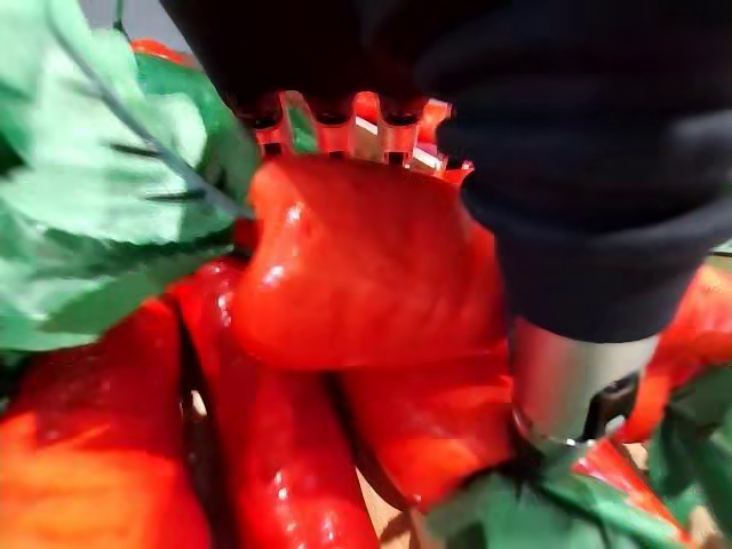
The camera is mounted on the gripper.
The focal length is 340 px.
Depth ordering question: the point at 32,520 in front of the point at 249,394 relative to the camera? yes
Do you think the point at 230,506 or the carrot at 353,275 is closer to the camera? carrot at 353,275
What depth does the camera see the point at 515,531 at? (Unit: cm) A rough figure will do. 8
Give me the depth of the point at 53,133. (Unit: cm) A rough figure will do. 9
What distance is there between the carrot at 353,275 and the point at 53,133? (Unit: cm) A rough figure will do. 9
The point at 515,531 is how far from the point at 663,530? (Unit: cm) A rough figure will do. 4
